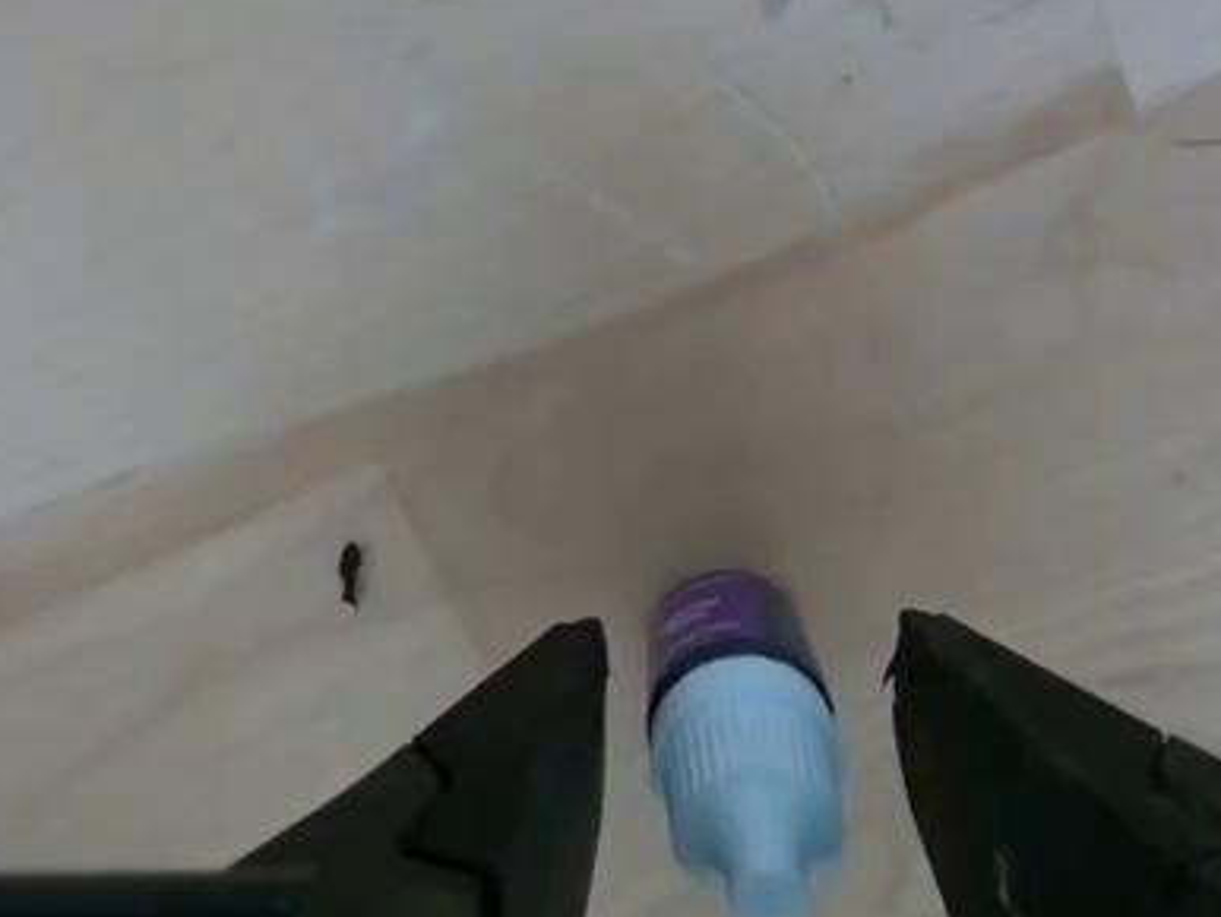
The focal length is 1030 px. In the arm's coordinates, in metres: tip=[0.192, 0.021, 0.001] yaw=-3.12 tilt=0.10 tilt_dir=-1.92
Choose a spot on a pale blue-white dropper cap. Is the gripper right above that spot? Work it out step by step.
Pale blue-white dropper cap: at (748, 757)
Spot straight below the gripper: (742, 640)
Offset right in the picture ≈ -0.003 m
Offset up in the picture ≈ 0.004 m
Picture right, in the arm's axes = (cos(yaw), sin(yaw)) = (cos(-3.12), sin(-3.12)) = (-1.000, -0.022)
Picture up, in the arm's axes = (-sin(yaw), cos(yaw)) = (0.022, -1.000)
Move = offset right × picture right + offset up × picture up = -0.003 × (-1.000, -0.022) + 0.004 × (0.022, -1.000) = (0.003, -0.004) m
Target = tip + move = (0.192, 0.021) + (0.003, -0.004) = (0.195, 0.017) m
Length of the move = √(0.003² + (-0.004)²) = 0.005 m
Lined up (within 0.02 m)? 0.005 < 0.02, so yes
